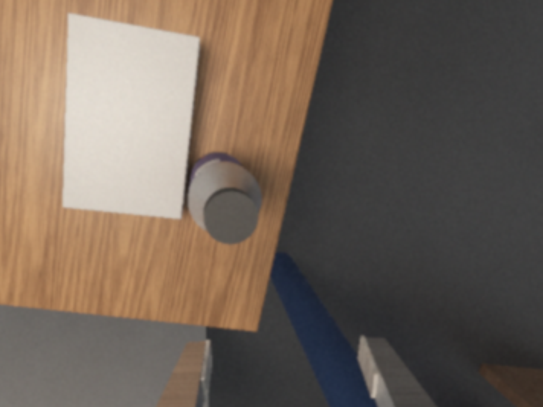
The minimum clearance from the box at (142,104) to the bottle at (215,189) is 4 millimetres.
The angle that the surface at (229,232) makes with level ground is 0°.
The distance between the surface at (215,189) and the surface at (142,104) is 125 millimetres.
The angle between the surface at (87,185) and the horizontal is 0°.
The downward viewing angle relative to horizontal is 73°.
